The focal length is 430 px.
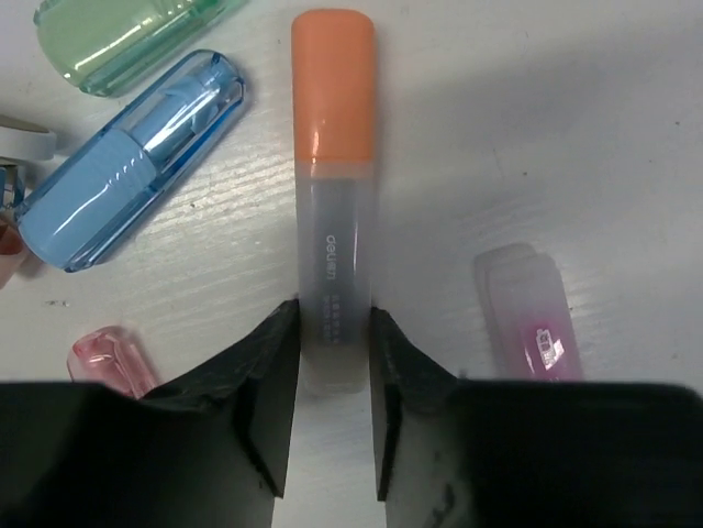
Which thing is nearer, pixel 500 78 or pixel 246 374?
pixel 246 374

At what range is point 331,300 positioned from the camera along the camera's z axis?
13.8cm

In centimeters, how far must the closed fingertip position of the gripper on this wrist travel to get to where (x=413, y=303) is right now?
2.8

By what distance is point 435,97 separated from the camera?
13.6cm

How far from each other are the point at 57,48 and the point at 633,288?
0.647 feet

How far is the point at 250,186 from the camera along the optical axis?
142mm

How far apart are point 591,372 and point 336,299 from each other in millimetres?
99

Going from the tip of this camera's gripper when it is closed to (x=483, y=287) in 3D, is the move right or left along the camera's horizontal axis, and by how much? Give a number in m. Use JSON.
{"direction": "right", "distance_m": 0.052}

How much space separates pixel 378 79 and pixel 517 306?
3.53 inches

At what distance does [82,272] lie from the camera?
148 millimetres

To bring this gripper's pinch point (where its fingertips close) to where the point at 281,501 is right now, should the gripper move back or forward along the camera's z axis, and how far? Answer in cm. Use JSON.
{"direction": "forward", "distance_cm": 1.9}

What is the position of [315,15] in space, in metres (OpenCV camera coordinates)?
(-0.010, -0.069, 0.117)

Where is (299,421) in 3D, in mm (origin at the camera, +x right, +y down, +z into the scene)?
(-20, 57, 161)

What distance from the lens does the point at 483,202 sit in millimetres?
144

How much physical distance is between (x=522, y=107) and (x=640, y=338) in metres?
0.09

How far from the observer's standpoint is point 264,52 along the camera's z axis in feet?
0.44

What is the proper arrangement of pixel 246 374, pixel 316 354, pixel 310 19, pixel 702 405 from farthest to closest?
1. pixel 316 354
2. pixel 310 19
3. pixel 246 374
4. pixel 702 405

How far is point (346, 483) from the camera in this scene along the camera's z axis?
167 mm

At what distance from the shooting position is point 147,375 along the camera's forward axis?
154 mm

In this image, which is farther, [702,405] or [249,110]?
[249,110]

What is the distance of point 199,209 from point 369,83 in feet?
0.22

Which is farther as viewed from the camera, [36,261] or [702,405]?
[36,261]

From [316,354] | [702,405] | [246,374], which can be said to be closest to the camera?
[702,405]

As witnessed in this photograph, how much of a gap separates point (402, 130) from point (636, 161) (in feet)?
0.26

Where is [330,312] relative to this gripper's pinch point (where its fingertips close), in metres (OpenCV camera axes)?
(-0.001, -0.002, -0.010)

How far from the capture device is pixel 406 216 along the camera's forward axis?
14.4 cm

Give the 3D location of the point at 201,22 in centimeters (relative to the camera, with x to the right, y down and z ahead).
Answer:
(-4.4, -7.2, 12.6)
